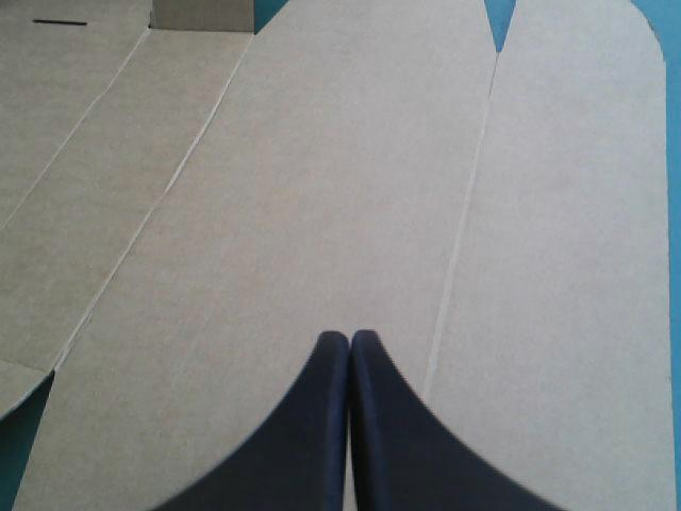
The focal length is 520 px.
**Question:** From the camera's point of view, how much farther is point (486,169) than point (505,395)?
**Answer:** 3 inches

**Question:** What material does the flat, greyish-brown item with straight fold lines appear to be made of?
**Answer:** Cardboard

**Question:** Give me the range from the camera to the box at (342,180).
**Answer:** 12 inches

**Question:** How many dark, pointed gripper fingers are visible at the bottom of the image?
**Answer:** Two gripper fingers.

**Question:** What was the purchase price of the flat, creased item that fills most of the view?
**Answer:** The photo does not show what it cost.

